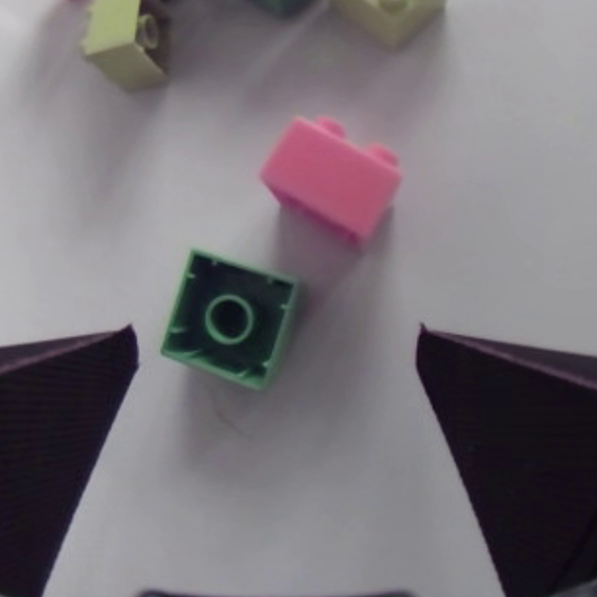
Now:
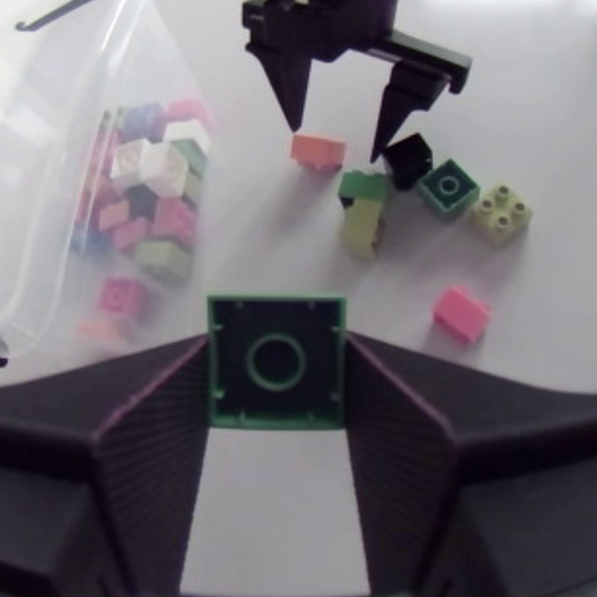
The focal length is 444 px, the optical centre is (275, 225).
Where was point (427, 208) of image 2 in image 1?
[249, 0]
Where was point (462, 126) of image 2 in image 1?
out of view
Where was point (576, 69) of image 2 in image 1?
out of view
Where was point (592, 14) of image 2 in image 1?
out of view
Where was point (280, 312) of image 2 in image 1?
moved
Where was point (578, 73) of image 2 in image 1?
out of view
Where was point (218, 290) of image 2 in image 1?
out of view
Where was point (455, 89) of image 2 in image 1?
out of view
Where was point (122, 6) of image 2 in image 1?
out of view
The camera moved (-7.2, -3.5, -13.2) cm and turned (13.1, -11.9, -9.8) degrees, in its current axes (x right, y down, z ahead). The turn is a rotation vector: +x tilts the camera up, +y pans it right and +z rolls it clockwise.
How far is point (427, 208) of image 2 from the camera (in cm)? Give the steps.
Match in image 1: (249, 0)
Lens distortion: too large to triangulate
Depth by eye ~ 30.4 cm
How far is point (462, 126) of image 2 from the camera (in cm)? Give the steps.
Match in image 1: out of view, so can't triangulate
Depth by eye ~ 32.2 cm
